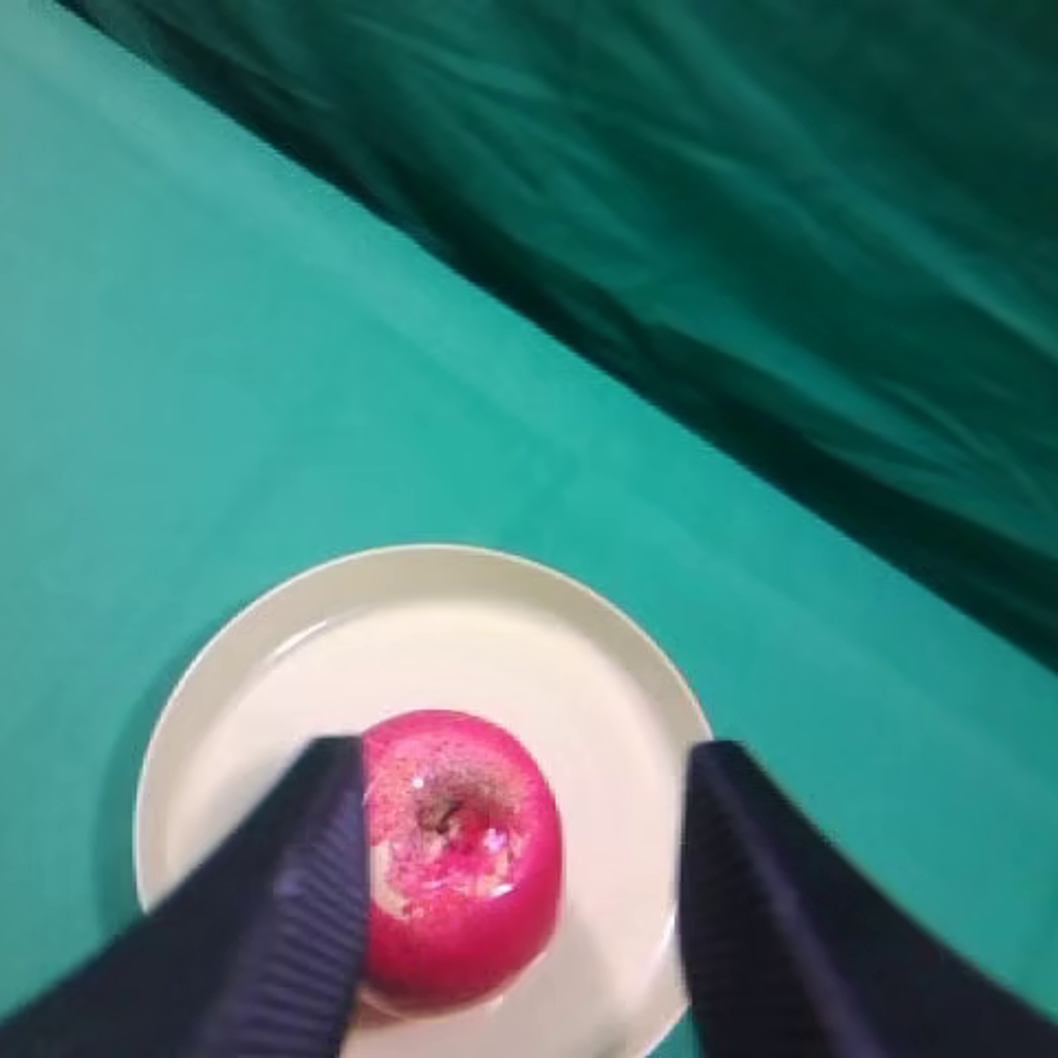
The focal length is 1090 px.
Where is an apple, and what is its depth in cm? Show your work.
Pixel: (459, 803)
Edge pixels: (462, 715), (462, 1001)
Span in pixels = 1001 - 715 = 286 px
Actual span ~ 7.3 cm
Depth = focal length * actual span / span in pixels = 1090 * 7.3 / 286 = 27.8 cm
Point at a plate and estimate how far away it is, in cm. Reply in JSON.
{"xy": [424, 627], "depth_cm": 39.5}
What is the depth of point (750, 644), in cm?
41.8
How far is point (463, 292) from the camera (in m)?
0.500
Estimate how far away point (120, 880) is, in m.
0.335
